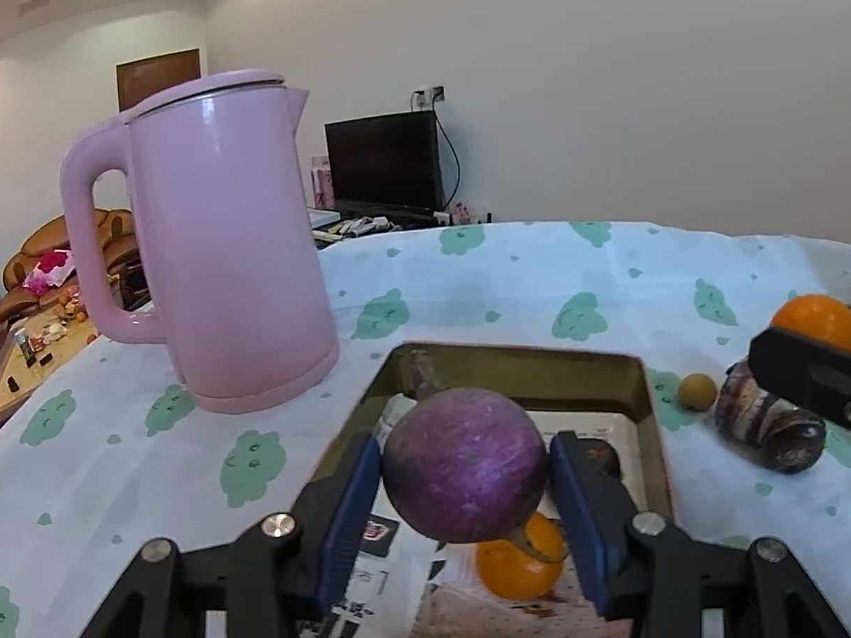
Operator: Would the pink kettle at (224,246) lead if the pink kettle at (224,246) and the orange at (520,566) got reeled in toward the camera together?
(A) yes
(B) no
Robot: B
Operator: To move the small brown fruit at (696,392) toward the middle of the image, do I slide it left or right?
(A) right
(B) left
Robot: B
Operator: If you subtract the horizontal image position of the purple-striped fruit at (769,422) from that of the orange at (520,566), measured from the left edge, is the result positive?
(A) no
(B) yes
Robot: A
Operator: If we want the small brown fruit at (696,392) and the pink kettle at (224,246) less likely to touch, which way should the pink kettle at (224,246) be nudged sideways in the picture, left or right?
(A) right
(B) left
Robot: B
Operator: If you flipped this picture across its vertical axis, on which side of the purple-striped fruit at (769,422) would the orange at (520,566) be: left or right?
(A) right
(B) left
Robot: A
